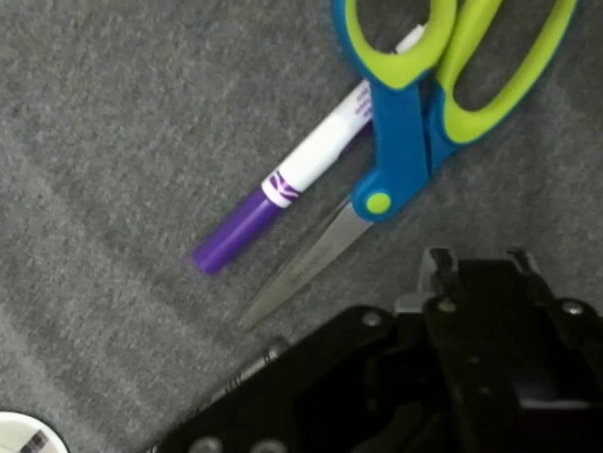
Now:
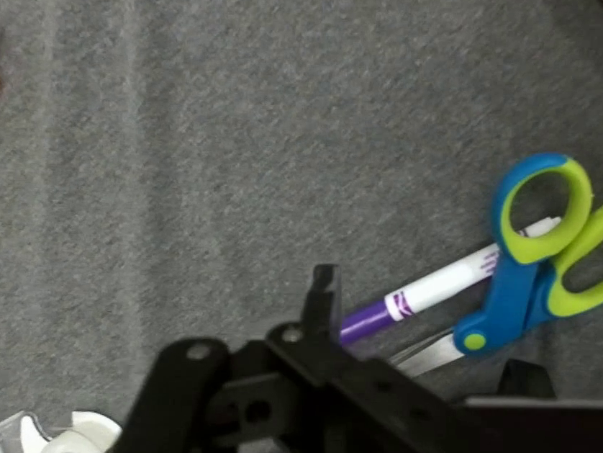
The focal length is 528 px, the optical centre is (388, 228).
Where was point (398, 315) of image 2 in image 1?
[283, 201]
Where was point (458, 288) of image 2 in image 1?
[340, 146]
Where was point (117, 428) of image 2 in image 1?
[35, 421]
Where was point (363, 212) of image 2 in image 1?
[202, 89]
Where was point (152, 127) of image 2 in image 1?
out of view
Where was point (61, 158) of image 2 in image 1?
out of view
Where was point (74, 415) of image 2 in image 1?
out of view
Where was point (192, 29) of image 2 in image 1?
out of view
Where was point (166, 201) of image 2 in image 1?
out of view
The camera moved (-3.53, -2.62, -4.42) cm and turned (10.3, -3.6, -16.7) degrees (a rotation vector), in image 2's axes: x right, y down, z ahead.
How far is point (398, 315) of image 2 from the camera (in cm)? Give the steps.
In image 1: (283, 201)
Lens distortion: small
Without the rotation = (283, 201) rotated by (-10.3, 3.6, 16.7) degrees = (315, 271)
Shift in x = 315 - 398 = -83 px
Pixels from centre = 315 - 388 = -73 px
Depth = (focal length * move right - pixels from centre * move ahead) / shift = (528 * (-3.53) - (-73) * (-4.42)) / (-83) = (-1863.84 - 322.66) / (-83) = -2186.5 / (-83) = 26.3 cm
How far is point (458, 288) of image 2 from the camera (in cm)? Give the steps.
In image 1: (340, 146)
Lens distortion: small
Without the rotation = (340, 146) rotated by (-10.3, 3.6, 16.7) degrees = (385, 235)
Shift in x = 385 - 458 = -73 px
Pixels from centre = 385 - 388 = -3 px
Depth = (focal length * move right - pixels from centre * move ahead) / shift = (528 * (-3.53) - (-3) * (-4.42)) / (-73) = (-1863.84 - 13.26) / (-73) = -1877.1 / (-73) = 25.7 cm
